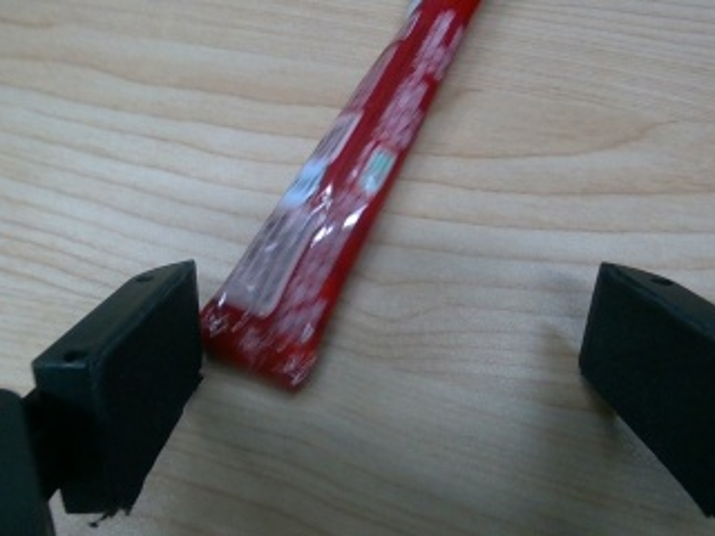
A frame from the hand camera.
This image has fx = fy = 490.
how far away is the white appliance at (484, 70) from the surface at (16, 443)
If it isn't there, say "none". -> none
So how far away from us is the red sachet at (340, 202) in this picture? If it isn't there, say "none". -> 0.111m.
